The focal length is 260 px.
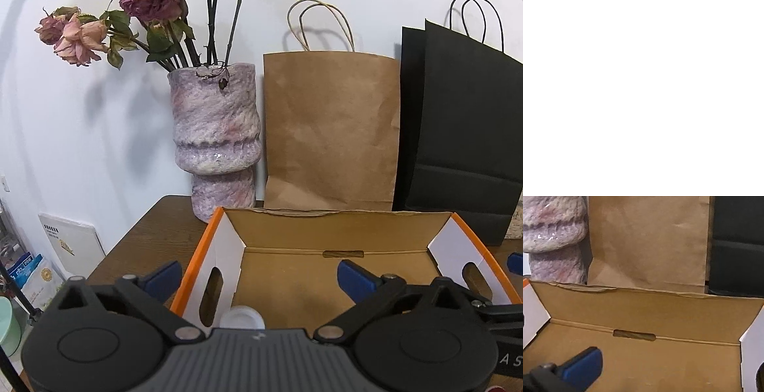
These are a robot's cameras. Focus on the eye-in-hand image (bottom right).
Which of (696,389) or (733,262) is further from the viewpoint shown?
(733,262)

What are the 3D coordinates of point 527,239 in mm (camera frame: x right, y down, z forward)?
(-188, -84, 373)

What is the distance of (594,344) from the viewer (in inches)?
12.77

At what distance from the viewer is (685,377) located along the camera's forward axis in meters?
0.268

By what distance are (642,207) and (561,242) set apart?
138mm

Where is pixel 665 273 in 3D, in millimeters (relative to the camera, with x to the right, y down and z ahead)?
(30, -28, 360)

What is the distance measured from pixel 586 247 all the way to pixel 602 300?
6.87 inches

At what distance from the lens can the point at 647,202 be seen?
34.1 cm

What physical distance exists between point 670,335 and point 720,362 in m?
0.074

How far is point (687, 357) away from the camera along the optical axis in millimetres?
294

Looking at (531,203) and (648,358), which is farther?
(531,203)

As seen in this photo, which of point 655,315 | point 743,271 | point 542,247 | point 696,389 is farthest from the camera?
point 542,247

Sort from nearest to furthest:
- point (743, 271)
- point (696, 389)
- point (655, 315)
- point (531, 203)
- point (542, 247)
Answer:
point (696, 389) → point (743, 271) → point (655, 315) → point (531, 203) → point (542, 247)

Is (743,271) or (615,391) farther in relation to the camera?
(743,271)

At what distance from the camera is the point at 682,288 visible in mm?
357

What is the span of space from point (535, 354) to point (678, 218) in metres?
0.260

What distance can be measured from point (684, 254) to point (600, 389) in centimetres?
20.3

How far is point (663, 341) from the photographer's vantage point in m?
0.322

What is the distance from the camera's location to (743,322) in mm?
286

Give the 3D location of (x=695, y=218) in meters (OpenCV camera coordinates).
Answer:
(0.066, -0.100, 0.324)

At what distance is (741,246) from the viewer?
27.6 centimetres

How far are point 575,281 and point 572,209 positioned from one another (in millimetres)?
126

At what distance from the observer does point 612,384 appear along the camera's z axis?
266 millimetres
